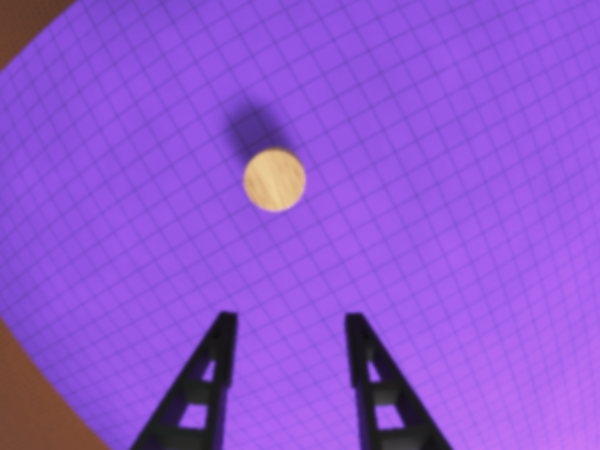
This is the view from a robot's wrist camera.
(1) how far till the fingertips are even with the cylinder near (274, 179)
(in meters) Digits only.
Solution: 0.104
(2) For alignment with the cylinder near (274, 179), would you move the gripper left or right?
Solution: left
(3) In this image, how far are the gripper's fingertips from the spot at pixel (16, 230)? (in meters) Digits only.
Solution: 0.260
